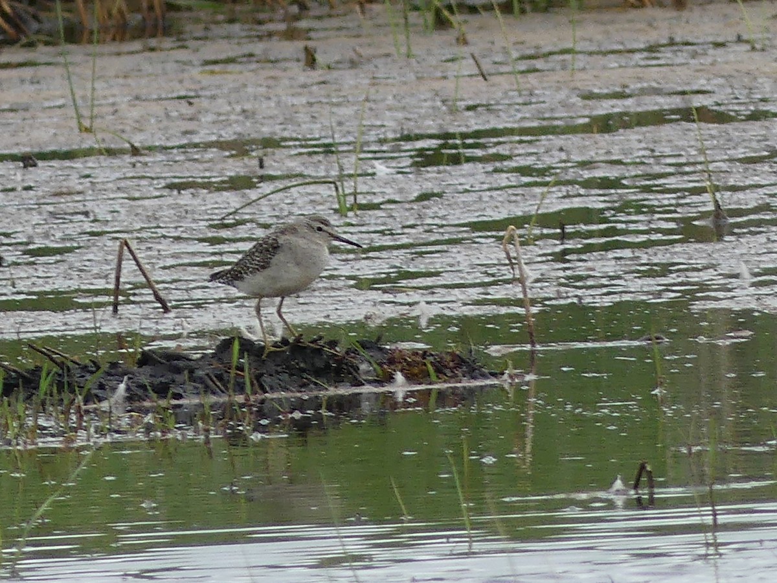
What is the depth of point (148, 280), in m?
15.094
